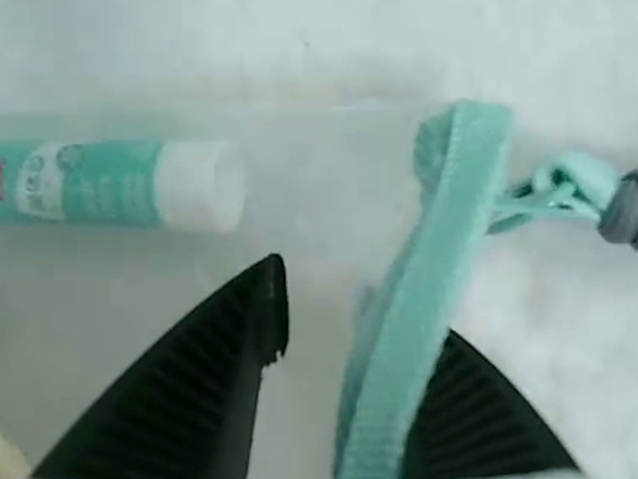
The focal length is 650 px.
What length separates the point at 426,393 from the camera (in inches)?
4.23

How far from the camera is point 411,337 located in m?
0.108

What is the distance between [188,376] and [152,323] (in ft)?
0.233

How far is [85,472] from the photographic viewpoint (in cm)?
9.0

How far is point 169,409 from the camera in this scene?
0.101 metres

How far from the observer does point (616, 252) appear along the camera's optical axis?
0.149m

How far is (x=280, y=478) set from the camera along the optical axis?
178mm

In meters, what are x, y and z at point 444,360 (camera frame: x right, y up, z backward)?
(0.022, -0.021, -0.114)

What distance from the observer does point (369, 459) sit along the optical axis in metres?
0.101

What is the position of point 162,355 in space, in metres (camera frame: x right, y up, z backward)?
(-0.026, -0.019, -0.112)

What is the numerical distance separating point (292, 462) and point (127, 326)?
5.6 cm

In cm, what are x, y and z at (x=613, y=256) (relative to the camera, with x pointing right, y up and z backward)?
(6.8, -0.4, -15.0)

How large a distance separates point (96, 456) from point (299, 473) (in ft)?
0.311

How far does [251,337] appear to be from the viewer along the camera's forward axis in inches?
4.79

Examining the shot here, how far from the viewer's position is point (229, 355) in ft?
0.374
